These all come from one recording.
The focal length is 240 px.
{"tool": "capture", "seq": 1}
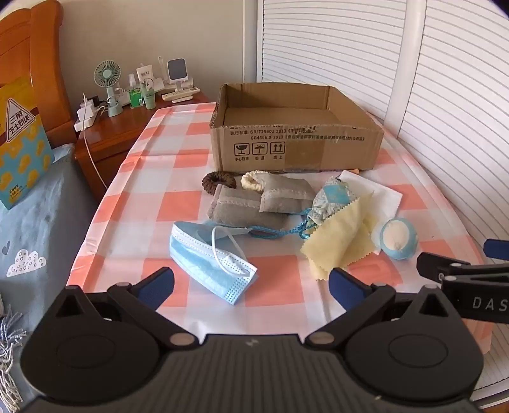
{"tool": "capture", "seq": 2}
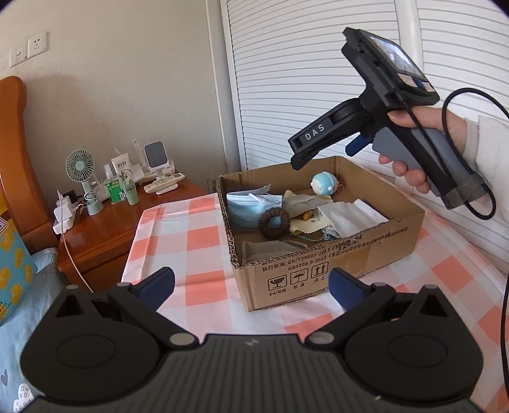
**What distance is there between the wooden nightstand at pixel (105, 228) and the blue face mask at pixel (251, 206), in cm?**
45.9

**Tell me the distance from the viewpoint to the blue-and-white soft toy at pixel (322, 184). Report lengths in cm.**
41.4

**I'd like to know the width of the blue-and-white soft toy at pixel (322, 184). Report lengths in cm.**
5.0

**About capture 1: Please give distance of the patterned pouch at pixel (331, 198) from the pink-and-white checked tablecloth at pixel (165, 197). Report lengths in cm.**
21.7

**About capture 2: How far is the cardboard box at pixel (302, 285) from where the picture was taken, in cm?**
25.2

